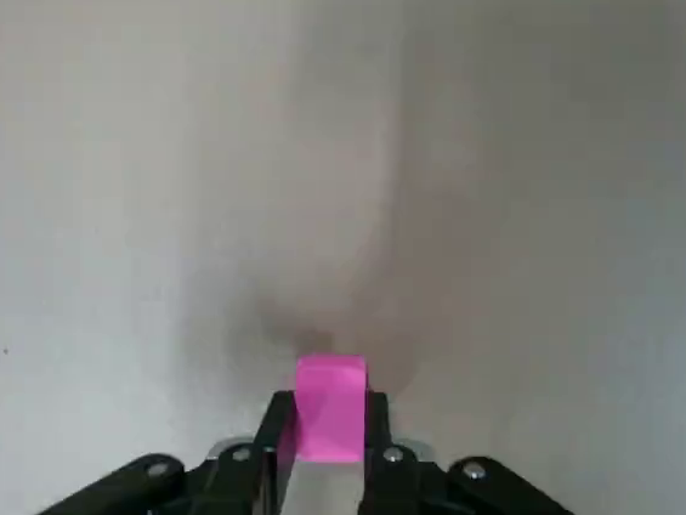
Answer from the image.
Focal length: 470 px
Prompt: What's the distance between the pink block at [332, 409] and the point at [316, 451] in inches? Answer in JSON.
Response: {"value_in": 0.6}

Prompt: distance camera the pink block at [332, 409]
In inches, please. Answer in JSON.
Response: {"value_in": 5.8}

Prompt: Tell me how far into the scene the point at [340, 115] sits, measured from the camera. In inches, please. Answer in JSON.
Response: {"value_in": 6.4}

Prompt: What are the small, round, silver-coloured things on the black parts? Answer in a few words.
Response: metal screws or bolts

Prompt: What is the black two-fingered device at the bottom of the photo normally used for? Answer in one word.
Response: gripping

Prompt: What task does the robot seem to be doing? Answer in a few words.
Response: holding a pink block

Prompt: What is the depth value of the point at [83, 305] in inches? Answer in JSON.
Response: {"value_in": 6.9}

